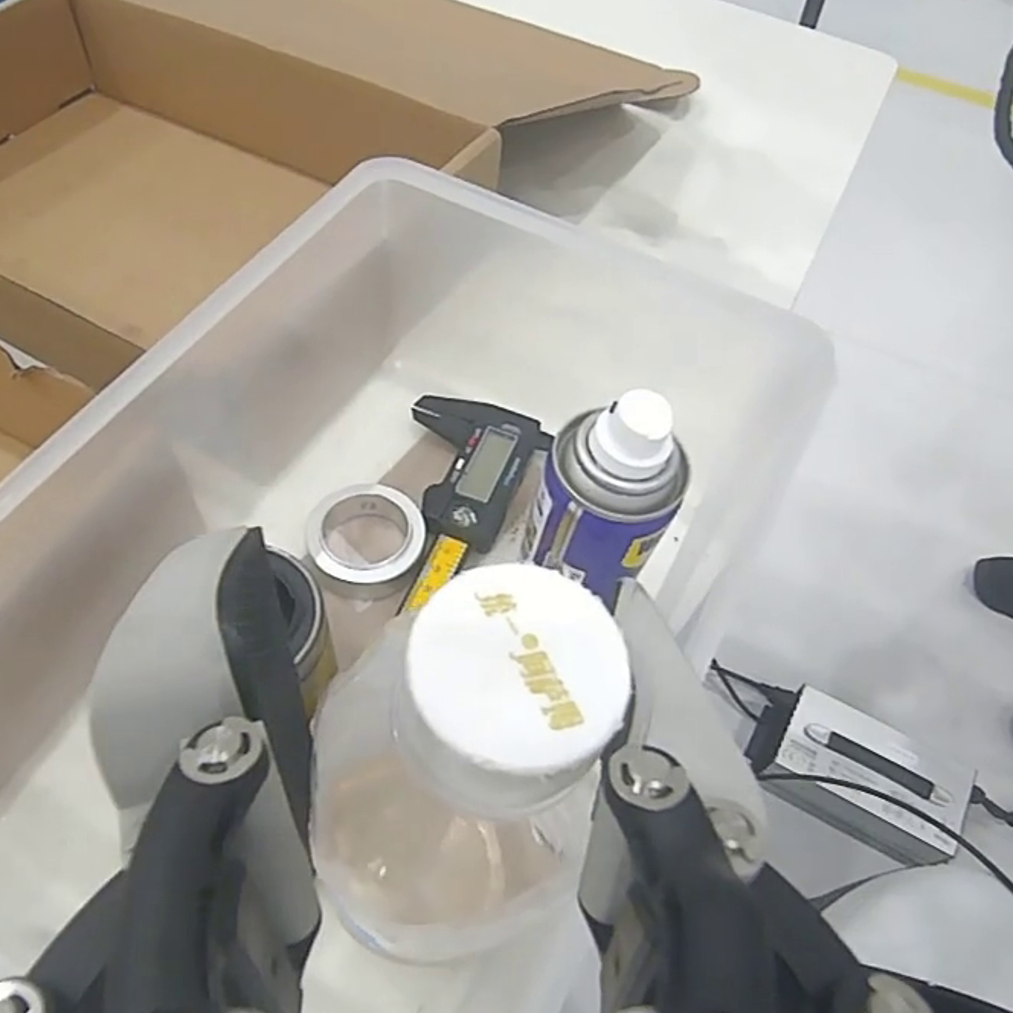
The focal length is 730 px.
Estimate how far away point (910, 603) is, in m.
1.123
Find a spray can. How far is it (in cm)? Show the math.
Position in the image: (618, 469)
Edge pixels: (551, 451), (670, 521)
Span in the image = √((670 − 551)² + (521 − 451)²) = 138 px
Real span ≈ 4.1 cm
Depth = focal length × real span ÷ span in the image = 730 × 4.1 ÷ 138 = 21.7 cm
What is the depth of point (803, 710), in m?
0.950
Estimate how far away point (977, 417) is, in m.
1.325
